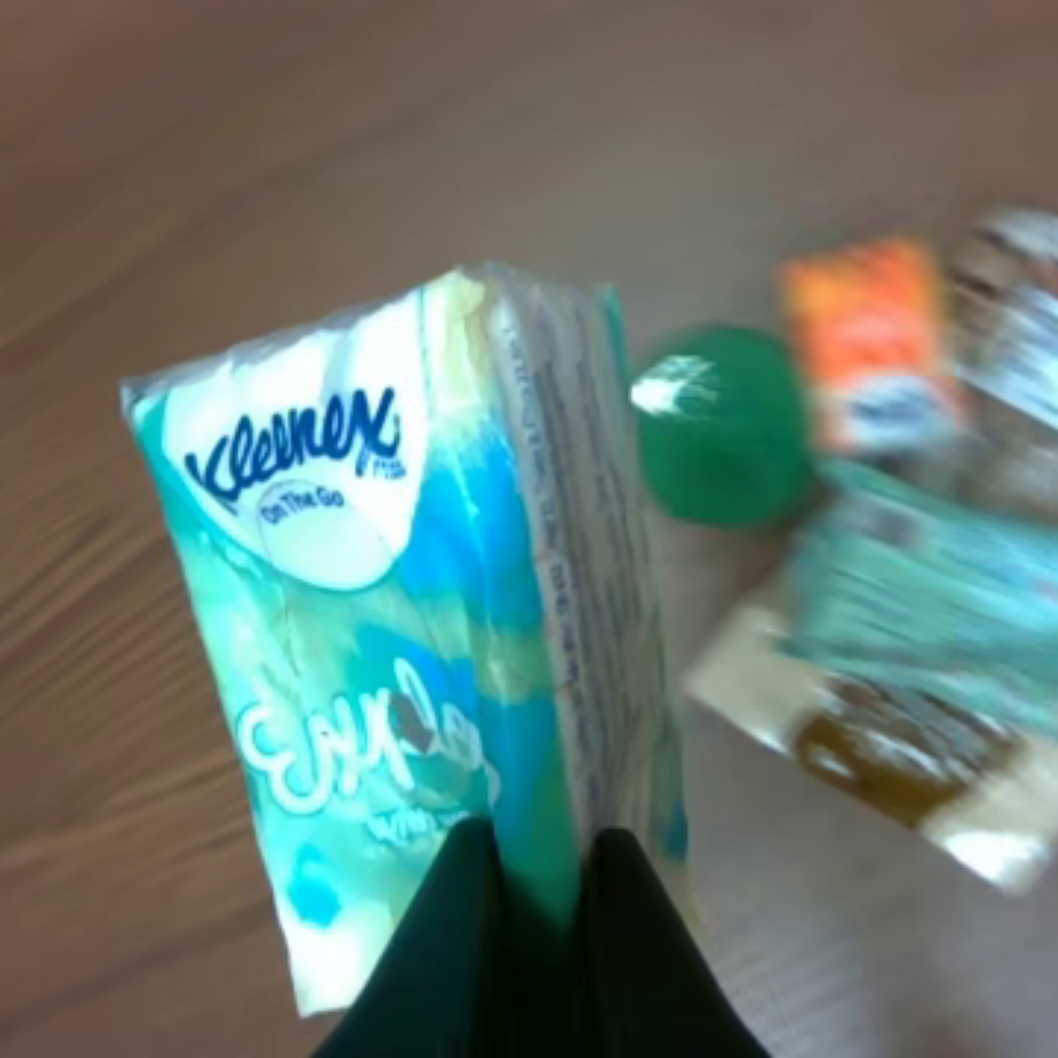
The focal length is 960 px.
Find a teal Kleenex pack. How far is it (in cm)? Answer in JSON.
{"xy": [386, 454], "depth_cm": 8.2}
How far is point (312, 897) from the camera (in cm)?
9.9
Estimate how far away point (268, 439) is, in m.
0.089
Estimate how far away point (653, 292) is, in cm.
39.5
